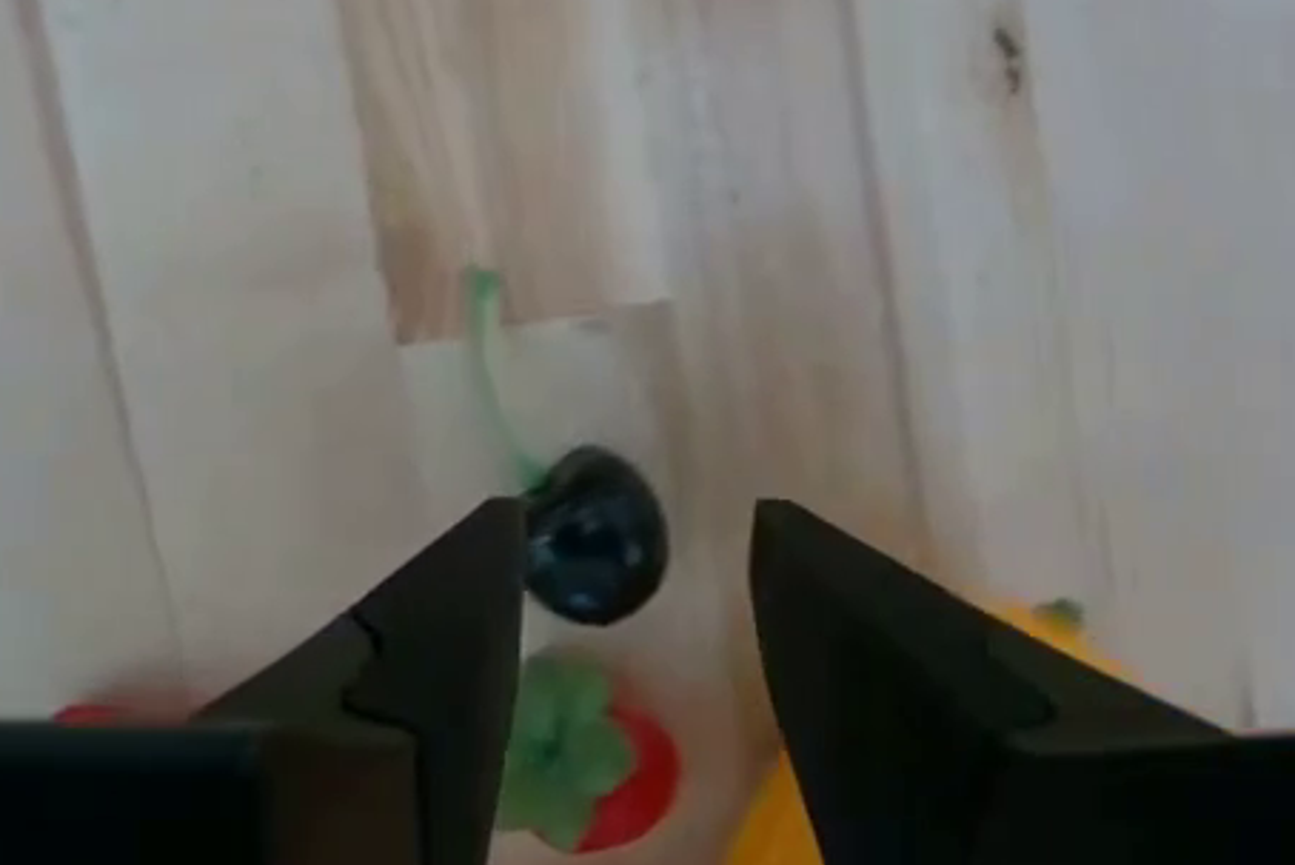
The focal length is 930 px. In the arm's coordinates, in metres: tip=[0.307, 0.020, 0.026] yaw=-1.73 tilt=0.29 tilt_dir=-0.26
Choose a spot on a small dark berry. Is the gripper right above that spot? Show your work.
Small dark berry: at (597, 540)
Spot straight below the gripper: (624, 495)
Error right in the image ≈ -0.004 m
Error up in the image ≈ -0.006 m
Image right, in the arm's axes = (cos(yaw), sin(yaw)) = (cos(-1.73), sin(-1.73)) = (-0.159, -0.987)
Image up, in the arm's axes = (-sin(yaw), cos(yaw)) = (0.987, -0.159)
Move = error right · image right + error up · image up = -0.004 · (-0.159, -0.987) + (-0.006) · (0.987, -0.159) = (-0.005, 0.005) m
New position = tip + move = (0.307, 0.020) + (-0.005, 0.005) = (0.302, 0.025) m
Length of the move = √((-0.005)² + 0.005²) = 0.007 m
Lined up (within 0.02 m)? 0.007 < 0.02, so yes
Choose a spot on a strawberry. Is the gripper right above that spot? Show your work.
Strawberry: at (597, 752)
Spot straight below the gripper: (624, 495)
Error right in the image ≈ -0.003 m
Error up in the image ≈ -0.039 m
Image right, in the arm's axes = (cos(yaw), sin(yaw)) = (cos(-1.73), sin(-1.73)) = (-0.159, -0.987)
Image up, in the arm's axes = (-sin(yaw), cos(yaw)) = (0.987, -0.159)
Move = error right · image right + error up · image up = -0.003 · (-0.159, -0.987) + (-0.039) · (0.987, -0.159) = (-0.038, 0.009) m
New position = tip + move = (0.307, 0.020) + (-0.038, 0.009) = (0.269, 0.029) m
Length of the move = √((-0.038)² + 0.009²) = 0.039 m
Lined up (within 0.02 m)? 0.039 ≥ 0.02, so no
